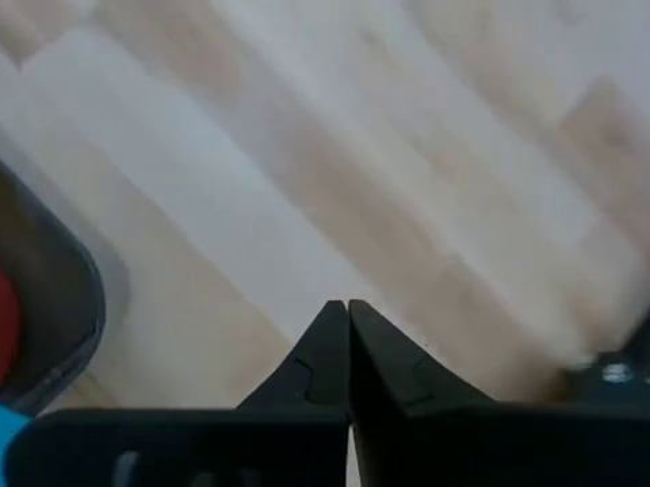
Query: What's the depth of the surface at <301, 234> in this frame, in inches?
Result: 7.8 inches
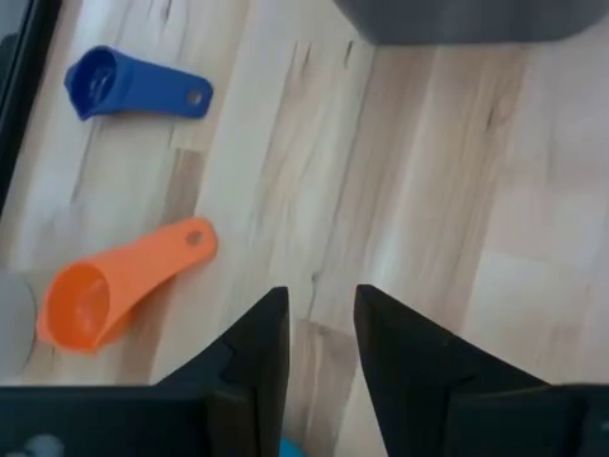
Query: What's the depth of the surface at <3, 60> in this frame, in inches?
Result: 79.2 inches
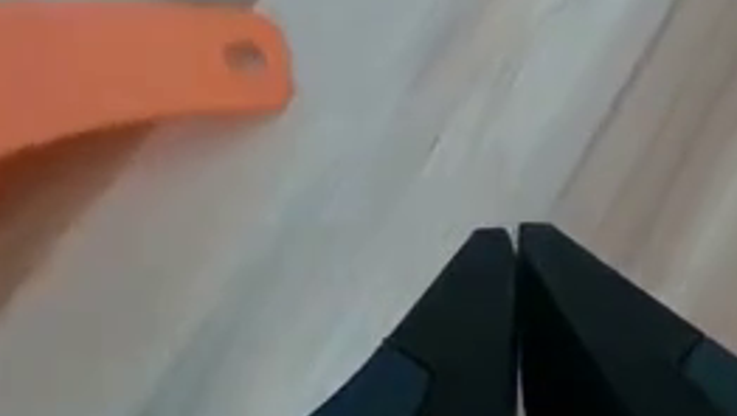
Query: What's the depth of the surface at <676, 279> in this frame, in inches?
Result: 7.9 inches
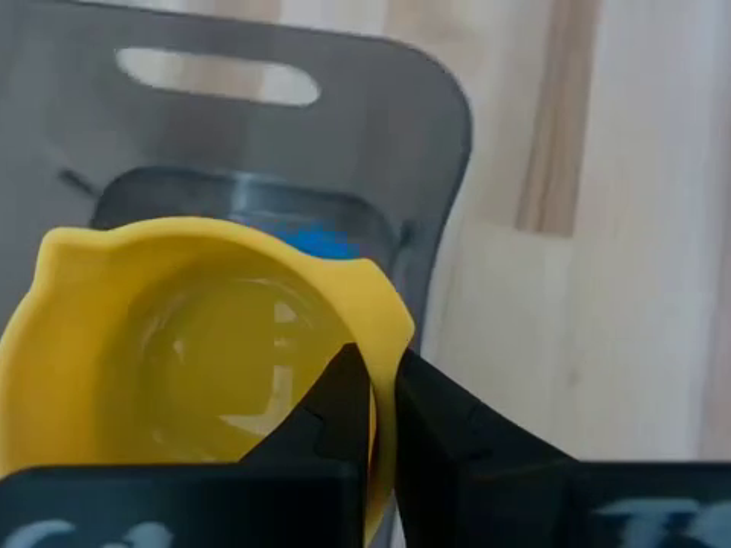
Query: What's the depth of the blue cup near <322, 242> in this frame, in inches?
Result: 7.3 inches
